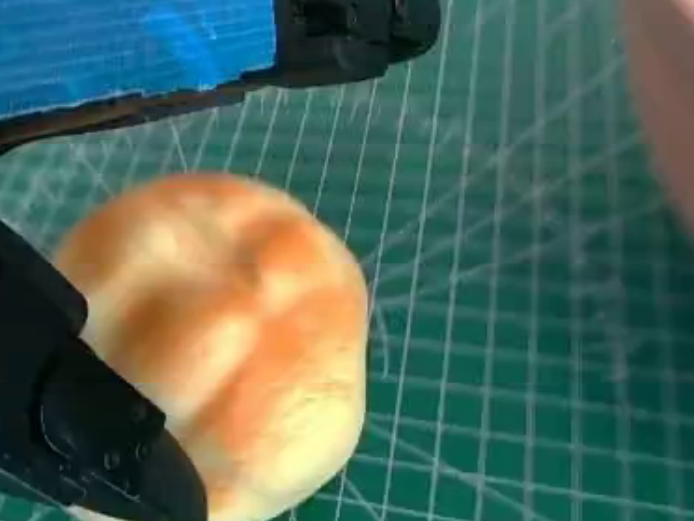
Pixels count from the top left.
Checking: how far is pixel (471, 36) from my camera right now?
22.6 centimetres
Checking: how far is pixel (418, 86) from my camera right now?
21.7 centimetres
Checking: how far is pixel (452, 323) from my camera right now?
17.8 centimetres
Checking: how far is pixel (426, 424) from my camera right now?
16.6 centimetres
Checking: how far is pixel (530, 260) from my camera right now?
18.4 centimetres
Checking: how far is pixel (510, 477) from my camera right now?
15.9 centimetres
